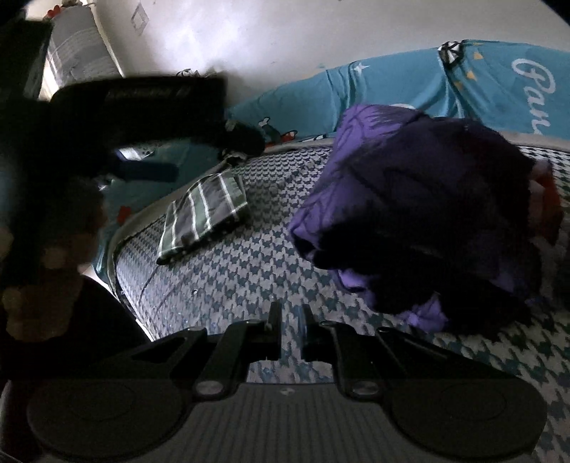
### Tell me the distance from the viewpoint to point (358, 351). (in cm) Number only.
7.3

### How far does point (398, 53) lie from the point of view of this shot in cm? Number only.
39.5

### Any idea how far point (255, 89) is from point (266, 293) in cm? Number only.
75.8

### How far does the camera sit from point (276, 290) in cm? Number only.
28.2

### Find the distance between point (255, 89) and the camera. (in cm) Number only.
77.1

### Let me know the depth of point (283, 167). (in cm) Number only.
56.8

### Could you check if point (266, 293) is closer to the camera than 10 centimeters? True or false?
False.

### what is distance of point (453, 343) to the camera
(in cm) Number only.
15.5

